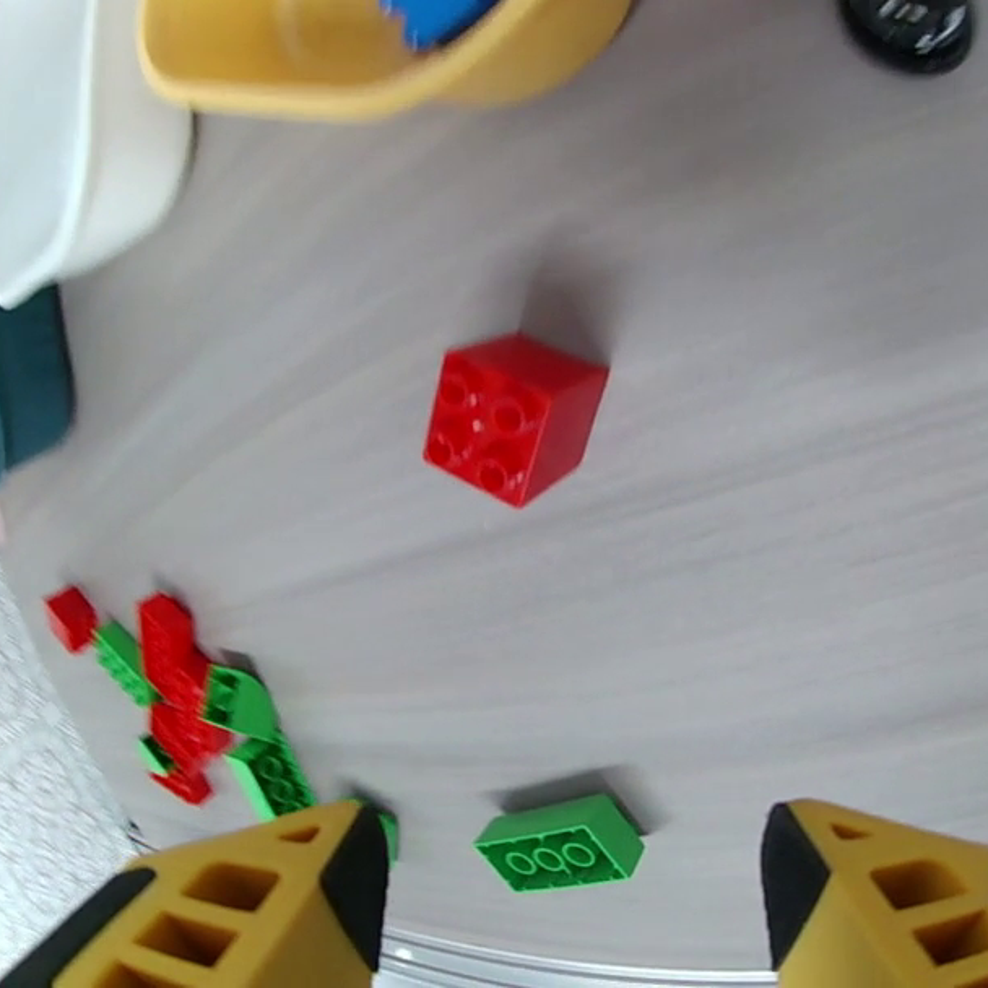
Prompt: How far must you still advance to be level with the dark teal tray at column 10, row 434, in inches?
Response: 7.9 in

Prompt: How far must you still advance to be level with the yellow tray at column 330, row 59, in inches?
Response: 6.8 in

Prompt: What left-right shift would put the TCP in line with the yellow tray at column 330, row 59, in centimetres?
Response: 8.9 cm to the left

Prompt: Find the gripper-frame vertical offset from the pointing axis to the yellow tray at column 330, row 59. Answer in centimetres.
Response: 13.4 cm up

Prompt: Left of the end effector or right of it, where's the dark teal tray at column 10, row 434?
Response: left

